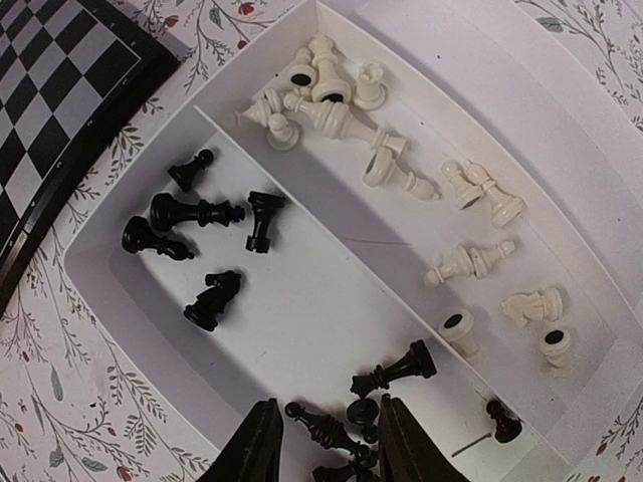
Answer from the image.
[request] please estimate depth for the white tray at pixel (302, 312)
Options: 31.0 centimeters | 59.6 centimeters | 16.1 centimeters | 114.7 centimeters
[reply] 16.1 centimeters
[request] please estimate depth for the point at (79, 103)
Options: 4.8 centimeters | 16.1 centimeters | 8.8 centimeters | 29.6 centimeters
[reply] 16.1 centimeters
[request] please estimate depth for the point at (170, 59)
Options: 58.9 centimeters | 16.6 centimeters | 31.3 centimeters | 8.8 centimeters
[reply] 16.6 centimeters
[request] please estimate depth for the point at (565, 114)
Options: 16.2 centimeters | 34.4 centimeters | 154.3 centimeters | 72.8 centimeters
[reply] 16.2 centimeters
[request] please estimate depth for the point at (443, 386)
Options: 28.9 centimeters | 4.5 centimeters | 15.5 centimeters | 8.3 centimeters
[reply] 15.5 centimeters
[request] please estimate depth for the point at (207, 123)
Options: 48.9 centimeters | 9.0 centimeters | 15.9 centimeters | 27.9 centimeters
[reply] 15.9 centimeters
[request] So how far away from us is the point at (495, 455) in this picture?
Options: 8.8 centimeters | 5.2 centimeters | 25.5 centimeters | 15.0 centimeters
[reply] 15.0 centimeters
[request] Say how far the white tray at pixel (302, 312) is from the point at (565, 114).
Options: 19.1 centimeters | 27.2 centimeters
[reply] 19.1 centimeters
